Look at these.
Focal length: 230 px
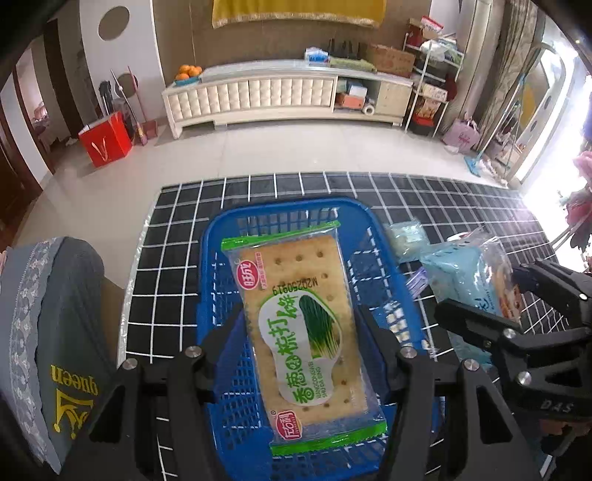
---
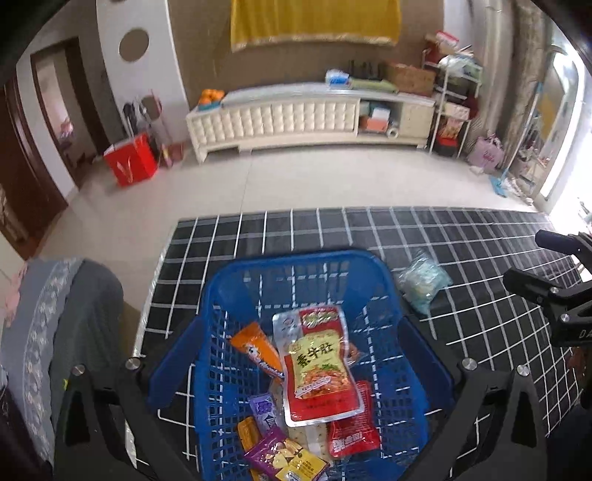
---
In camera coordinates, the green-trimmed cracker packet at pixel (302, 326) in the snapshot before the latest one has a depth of 10.6 centimeters.
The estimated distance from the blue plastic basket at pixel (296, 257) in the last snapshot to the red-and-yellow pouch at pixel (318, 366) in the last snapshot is 11.3 centimeters.
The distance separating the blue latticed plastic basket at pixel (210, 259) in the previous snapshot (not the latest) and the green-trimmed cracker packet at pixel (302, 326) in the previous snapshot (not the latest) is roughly 12.7 centimeters.
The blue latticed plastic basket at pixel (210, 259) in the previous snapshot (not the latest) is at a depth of 19.8 centimeters.
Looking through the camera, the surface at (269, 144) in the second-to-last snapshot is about 125.5 centimeters away.
